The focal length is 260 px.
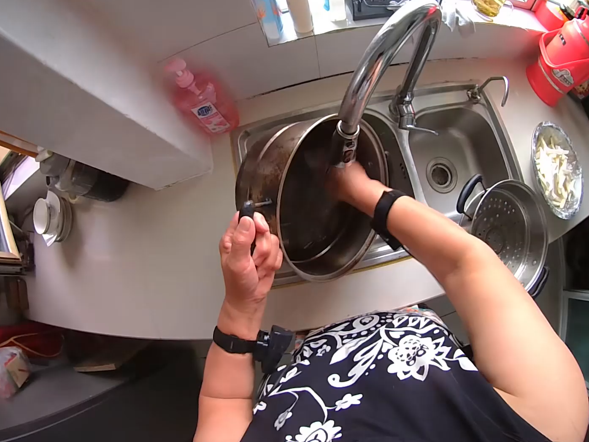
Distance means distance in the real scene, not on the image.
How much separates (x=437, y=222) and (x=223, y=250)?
27.4 cm

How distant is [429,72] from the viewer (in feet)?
1.883

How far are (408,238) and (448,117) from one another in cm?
56.7

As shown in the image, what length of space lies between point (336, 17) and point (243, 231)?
503 mm

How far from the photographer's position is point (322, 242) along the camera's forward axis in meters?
0.535

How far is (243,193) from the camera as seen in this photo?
384mm

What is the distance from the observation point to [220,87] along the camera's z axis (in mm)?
513

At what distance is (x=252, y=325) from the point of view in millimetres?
332

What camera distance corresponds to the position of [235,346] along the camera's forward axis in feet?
1.049

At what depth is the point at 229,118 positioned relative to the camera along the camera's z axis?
579 mm

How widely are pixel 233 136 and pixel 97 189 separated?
0.400 m

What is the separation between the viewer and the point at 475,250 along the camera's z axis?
0.248 metres

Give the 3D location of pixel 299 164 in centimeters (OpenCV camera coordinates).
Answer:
(1.0, -11.1, 50.5)

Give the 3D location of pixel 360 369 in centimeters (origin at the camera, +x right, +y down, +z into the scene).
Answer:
(7.6, 17.0, 25.6)

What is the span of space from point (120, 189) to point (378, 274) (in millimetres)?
686

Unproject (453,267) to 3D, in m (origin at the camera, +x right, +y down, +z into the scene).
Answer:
(0.194, 0.059, 0.270)

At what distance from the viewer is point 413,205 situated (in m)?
0.329

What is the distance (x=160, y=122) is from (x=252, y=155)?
20.1 centimetres
